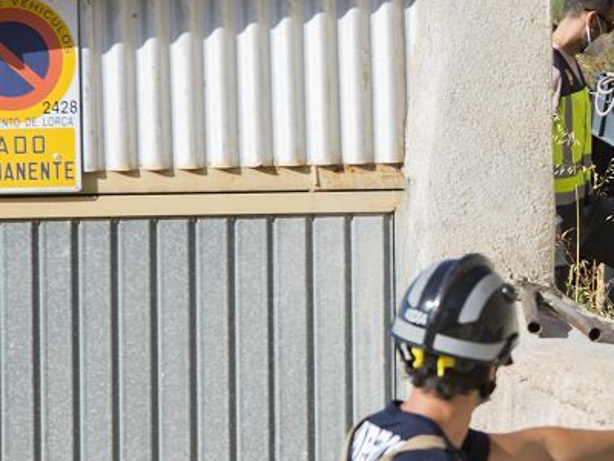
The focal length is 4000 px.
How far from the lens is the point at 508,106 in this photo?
14184mm

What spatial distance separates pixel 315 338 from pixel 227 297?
1.17 ft

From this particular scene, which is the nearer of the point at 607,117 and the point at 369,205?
the point at 369,205

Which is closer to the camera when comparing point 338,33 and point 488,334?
point 488,334

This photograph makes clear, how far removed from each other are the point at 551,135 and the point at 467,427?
5.29 m

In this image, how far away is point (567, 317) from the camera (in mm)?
13262

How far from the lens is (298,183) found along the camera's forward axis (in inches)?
577

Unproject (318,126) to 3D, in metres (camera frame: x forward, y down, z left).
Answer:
(14.55, -0.38, -0.04)

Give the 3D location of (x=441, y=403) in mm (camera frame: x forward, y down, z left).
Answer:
(9012, 390, -303)

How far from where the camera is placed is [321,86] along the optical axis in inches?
572

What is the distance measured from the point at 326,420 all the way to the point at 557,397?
9.86 ft

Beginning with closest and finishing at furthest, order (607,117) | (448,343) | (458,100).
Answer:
(448,343) → (458,100) → (607,117)

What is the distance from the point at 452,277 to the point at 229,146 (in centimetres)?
556

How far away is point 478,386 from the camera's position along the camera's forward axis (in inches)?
357

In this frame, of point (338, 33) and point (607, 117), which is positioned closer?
point (338, 33)

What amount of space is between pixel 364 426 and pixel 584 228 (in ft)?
25.6

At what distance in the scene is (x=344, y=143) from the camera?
14571 millimetres

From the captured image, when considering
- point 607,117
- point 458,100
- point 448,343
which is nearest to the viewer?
point 448,343

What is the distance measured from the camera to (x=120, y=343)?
48.5 ft

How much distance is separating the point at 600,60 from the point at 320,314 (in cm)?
1744

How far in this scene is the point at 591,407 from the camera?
36.3 feet

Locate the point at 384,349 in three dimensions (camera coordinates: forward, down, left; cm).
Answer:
(1465, 44, -28)

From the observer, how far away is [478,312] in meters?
9.03
